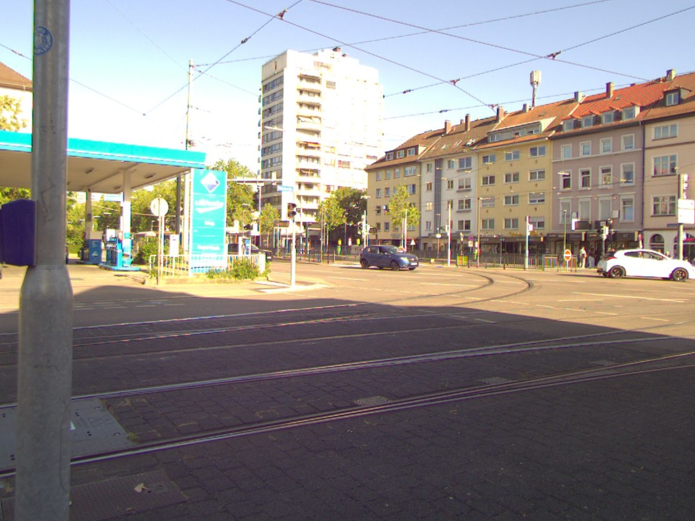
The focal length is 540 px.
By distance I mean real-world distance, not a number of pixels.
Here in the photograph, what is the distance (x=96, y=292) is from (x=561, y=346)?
11.6 m

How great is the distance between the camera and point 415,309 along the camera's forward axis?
11396 mm

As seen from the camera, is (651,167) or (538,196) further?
(538,196)

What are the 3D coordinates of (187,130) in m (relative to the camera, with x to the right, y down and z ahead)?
(-9.57, -7.47, 31.19)

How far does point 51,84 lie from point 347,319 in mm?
8248

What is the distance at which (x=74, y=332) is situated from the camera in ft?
24.4

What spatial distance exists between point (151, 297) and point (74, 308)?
9.57ft

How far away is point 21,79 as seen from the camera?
1.52 meters

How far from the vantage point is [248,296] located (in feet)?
45.2

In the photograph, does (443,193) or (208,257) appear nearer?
(208,257)

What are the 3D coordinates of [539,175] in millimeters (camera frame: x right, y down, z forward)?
(22561, -9731, 67519)

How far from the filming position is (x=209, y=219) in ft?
63.8

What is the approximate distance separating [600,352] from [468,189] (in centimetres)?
7028

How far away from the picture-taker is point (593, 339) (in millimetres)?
8561

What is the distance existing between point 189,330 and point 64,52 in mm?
6869

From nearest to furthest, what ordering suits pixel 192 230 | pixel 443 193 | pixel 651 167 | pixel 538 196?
pixel 192 230, pixel 651 167, pixel 538 196, pixel 443 193

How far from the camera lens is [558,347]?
7.64 meters

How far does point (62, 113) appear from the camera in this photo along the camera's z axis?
1.58 meters

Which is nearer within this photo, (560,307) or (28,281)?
(560,307)

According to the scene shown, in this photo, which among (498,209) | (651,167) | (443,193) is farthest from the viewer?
(443,193)

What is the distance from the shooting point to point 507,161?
7086 cm

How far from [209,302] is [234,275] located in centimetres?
716

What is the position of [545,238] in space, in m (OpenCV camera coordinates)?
(23.01, -2.52, 66.98)
